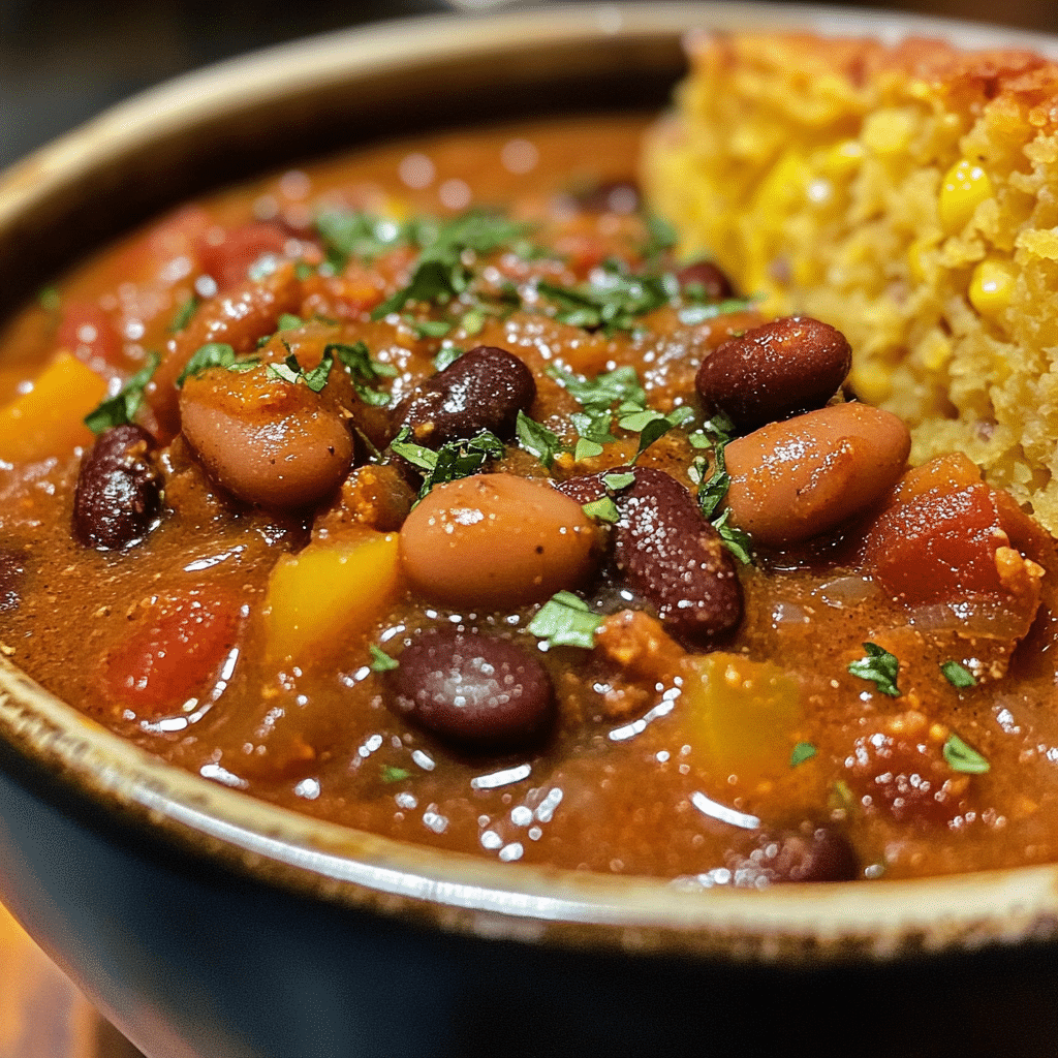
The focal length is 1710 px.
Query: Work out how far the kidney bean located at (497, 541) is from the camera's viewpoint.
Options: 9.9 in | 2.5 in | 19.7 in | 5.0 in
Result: 5.0 in
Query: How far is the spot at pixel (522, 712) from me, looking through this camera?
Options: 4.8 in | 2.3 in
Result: 4.8 in
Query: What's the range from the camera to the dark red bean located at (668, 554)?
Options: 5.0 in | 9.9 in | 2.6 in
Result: 5.0 in
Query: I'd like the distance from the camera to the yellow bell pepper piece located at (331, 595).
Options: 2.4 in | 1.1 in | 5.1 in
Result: 5.1 in
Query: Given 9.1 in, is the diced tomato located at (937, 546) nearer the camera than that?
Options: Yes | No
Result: Yes
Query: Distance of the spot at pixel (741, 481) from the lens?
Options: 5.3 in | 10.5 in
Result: 5.3 in
